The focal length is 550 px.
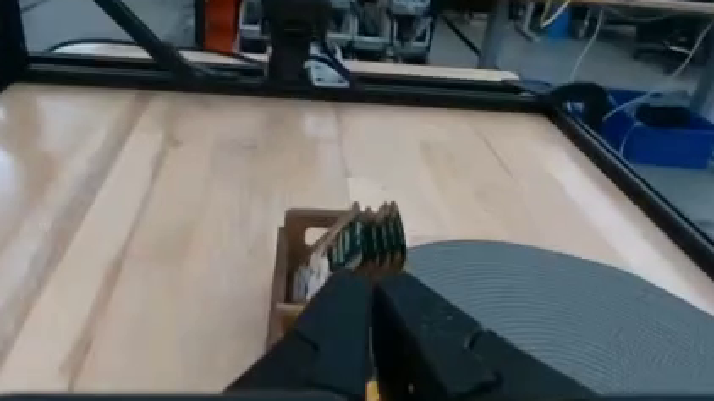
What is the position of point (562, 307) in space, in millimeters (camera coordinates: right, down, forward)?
(153, 80, 429)

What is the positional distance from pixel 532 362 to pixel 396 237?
269mm

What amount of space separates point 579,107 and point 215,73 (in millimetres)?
498

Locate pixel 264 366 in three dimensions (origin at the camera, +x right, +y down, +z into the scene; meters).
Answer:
(-0.011, 0.020, 0.066)

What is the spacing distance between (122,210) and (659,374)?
1.393ft

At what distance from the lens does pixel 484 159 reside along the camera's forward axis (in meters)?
0.630

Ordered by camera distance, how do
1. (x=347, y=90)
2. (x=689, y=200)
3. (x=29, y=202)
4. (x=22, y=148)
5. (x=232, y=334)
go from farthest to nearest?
(x=689, y=200), (x=347, y=90), (x=22, y=148), (x=29, y=202), (x=232, y=334)

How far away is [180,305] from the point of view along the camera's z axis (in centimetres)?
37.7

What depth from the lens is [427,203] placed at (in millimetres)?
536

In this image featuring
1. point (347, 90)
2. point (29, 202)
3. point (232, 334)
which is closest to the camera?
point (232, 334)

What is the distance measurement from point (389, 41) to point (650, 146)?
134.8 centimetres

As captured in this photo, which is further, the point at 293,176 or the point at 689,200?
the point at 689,200

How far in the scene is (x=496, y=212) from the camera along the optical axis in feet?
1.768

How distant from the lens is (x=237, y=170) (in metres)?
0.546

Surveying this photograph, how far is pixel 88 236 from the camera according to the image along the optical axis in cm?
43.0

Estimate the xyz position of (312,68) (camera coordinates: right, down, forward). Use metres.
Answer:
(-0.061, -0.177, 0.737)

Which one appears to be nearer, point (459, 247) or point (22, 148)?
point (459, 247)

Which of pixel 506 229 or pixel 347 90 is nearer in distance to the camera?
pixel 506 229

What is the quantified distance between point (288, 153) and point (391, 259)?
29.3 cm

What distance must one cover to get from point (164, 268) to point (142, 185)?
12.8 cm

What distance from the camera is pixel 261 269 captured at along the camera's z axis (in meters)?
0.423

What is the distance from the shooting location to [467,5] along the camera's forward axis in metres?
2.479

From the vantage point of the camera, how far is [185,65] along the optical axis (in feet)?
2.270
